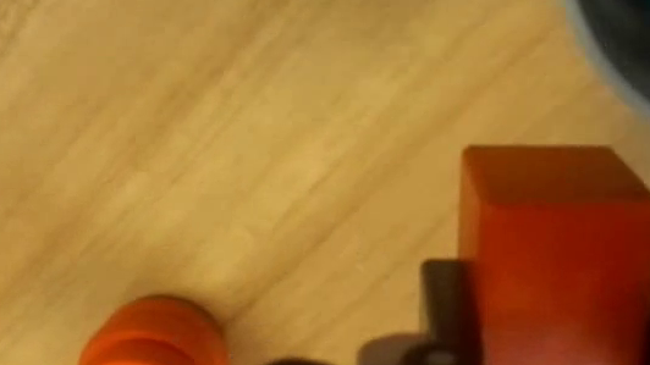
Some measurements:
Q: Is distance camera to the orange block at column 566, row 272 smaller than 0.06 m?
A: no
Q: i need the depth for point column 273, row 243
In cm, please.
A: The depth is 24.4 cm.
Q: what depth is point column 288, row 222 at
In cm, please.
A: It's roughly 24.1 cm from the lens.
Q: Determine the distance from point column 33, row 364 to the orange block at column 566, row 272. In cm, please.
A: Approximately 18.2 cm.
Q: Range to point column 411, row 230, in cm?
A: The camera is 23.8 cm from point column 411, row 230.
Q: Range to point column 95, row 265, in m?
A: I'd estimate 0.252 m.
